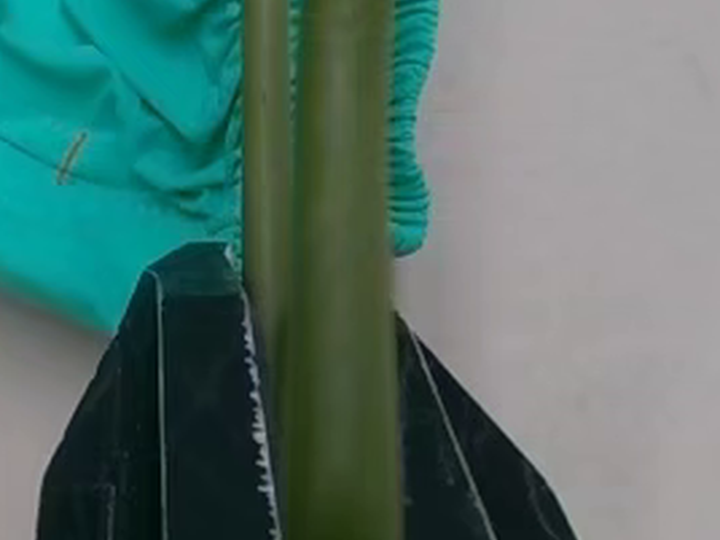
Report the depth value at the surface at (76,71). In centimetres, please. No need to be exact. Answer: Around 14cm.
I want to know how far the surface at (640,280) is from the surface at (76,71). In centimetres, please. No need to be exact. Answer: ~13cm
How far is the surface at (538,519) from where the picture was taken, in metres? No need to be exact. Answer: Somewhere near 0.07m.
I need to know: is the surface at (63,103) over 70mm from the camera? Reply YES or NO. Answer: YES.
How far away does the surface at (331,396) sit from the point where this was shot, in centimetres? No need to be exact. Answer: I'd estimate 6cm.
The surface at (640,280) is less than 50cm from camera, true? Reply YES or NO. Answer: YES.
